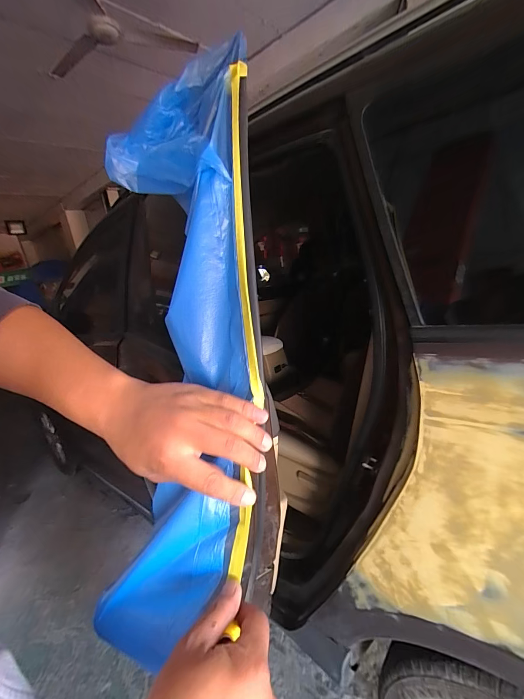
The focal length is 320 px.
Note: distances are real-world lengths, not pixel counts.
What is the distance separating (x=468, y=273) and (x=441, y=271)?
426mm

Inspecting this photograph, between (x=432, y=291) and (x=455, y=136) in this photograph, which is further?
(x=432, y=291)

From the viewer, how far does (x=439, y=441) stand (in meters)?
0.49

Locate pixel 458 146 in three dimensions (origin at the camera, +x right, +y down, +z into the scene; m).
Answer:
(0.582, -0.604, 0.953)

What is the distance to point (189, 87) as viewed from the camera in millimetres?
429

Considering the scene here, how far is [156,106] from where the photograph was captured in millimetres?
442

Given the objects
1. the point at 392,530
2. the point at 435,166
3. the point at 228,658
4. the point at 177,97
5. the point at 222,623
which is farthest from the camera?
the point at 435,166

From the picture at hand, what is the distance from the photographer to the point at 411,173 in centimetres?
101.0

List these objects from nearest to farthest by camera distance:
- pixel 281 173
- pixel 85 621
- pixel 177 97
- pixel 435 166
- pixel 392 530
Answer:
pixel 177 97, pixel 392 530, pixel 281 173, pixel 435 166, pixel 85 621

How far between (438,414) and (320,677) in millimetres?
1141

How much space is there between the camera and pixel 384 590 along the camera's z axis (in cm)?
60.2

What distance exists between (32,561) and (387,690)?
1.87 metres

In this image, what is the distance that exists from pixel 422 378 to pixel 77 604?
1799 mm

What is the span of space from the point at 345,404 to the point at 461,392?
28.83 inches

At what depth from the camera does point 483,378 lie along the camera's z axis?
45.4 centimetres

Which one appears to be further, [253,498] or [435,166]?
[435,166]

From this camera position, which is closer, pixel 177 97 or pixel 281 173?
pixel 177 97

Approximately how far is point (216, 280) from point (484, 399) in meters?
0.41

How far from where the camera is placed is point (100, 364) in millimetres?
325

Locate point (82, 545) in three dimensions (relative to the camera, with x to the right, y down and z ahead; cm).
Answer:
(-99.3, 108.4, 177.6)

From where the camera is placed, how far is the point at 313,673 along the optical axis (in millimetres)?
1069

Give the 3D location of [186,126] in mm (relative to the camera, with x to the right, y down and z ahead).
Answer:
(-109, -323, 465)

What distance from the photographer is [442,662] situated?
2.004 feet
